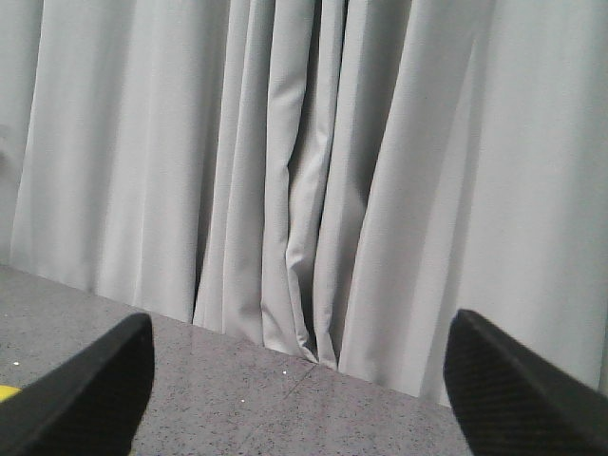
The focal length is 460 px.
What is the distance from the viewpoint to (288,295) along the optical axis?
2.020 feet

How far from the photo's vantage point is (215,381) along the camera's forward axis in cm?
53.9

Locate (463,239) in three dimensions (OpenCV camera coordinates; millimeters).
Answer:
(194, 27, 581)

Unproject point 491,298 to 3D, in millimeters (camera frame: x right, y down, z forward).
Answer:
(222, 97, 563)

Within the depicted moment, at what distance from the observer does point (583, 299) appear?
498mm

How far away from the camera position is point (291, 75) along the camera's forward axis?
1.937 feet

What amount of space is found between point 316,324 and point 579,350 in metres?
0.298

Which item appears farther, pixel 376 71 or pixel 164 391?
pixel 376 71

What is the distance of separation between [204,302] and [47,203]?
325 mm

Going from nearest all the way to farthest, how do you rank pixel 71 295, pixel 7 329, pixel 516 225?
pixel 516 225 < pixel 7 329 < pixel 71 295

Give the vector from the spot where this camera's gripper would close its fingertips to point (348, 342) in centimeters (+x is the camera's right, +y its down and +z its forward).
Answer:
(5.2, 12.8, 48.2)

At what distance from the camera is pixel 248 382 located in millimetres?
548

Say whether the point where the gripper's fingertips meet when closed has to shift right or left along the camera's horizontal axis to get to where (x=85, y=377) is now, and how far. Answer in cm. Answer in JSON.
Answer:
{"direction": "left", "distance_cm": 4.0}

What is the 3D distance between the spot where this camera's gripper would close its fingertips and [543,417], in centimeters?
5.5

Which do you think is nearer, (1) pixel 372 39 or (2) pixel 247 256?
(1) pixel 372 39

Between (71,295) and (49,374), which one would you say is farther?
(71,295)

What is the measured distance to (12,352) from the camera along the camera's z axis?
538 mm

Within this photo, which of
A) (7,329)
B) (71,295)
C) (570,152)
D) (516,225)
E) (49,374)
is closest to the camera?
(49,374)

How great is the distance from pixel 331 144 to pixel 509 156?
210 mm

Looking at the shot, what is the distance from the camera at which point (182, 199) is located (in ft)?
2.232

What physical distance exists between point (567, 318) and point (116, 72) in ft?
2.361

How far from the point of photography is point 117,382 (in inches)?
3.64

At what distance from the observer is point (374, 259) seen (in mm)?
574

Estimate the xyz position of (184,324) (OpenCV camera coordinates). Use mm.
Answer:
(-180, 156, 685)

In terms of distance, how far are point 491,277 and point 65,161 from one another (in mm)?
659

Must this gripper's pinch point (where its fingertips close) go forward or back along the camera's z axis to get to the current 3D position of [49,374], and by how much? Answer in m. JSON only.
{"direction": "back", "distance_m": 0.033}

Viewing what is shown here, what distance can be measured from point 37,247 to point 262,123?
0.468 m
